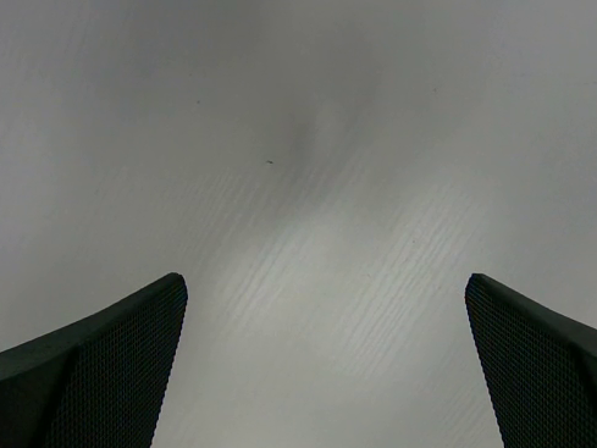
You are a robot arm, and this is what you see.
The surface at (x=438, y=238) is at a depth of 240 mm.
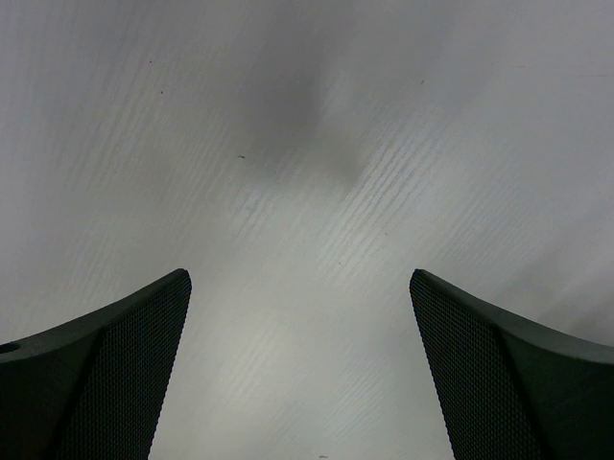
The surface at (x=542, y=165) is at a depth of 182 mm.
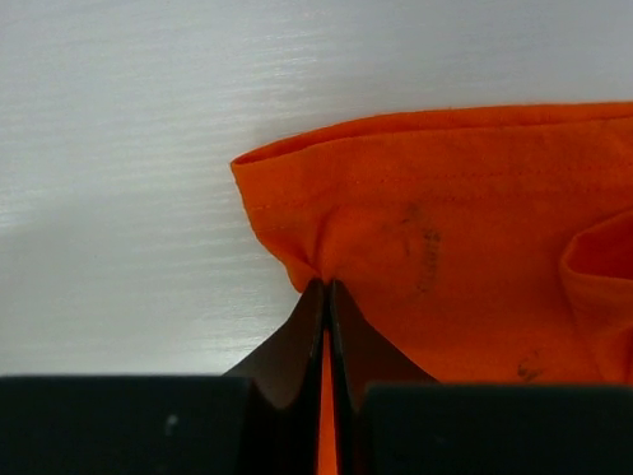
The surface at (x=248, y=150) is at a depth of 144 mm.
